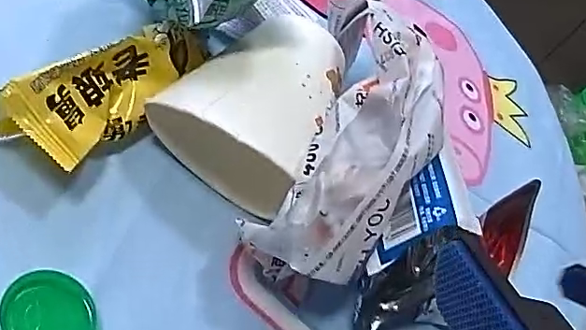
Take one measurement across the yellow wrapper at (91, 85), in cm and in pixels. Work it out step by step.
Real span ≈ 4.0 cm
Edge pixels: (79, 54), (113, 140)
Span in pixels = √((113 − 79)² + (140 − 54)²) = 92 px
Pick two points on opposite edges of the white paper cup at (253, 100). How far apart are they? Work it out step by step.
Real span ≈ 9.2 cm
Edge pixels: (198, 175), (313, 21)
Span in pixels = √((313 − 198)² + (175 − 21)²) = 192 px
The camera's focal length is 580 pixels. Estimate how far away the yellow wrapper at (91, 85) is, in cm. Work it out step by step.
Depth = focal length × real span / span in pixels = 580 × 4.0 / 92 = 25.2 cm
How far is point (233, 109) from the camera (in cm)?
23.3
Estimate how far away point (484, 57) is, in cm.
41.4
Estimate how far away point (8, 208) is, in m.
0.22
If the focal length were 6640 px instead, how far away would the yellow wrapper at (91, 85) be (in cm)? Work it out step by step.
Depth = focal length × real span / span in pixels = 6640 × 4.0 / 92 = 288.7 cm
